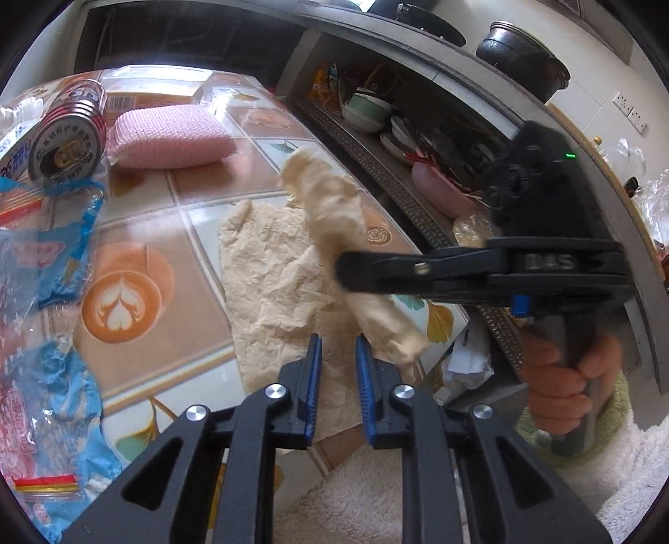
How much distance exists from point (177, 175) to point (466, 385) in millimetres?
839

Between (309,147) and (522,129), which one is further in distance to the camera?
(309,147)

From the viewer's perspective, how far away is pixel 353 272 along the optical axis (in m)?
0.117

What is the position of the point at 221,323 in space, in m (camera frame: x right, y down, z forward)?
(-0.054, 0.019, 0.113)

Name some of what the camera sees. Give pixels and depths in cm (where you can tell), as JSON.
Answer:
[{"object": "table", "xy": [201, 268], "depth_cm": 12.4}, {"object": "napkin", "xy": [334, 217]}]

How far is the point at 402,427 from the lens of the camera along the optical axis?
63 millimetres

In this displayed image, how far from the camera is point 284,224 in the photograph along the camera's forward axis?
0.148 m

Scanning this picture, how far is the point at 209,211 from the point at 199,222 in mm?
13

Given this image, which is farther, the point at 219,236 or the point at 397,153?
the point at 397,153

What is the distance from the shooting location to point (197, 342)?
102 mm

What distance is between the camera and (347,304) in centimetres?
12.9

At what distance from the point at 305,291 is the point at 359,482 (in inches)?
4.25

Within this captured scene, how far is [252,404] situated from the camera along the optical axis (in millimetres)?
68

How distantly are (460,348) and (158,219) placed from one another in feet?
2.601

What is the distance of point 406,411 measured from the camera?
0.068 metres

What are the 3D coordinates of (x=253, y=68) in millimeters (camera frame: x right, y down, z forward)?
(-438, -1152, 973)

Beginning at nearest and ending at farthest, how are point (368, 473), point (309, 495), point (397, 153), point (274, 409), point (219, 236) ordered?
point (274, 409) < point (309, 495) < point (368, 473) < point (219, 236) < point (397, 153)

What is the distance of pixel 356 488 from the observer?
0.341 feet
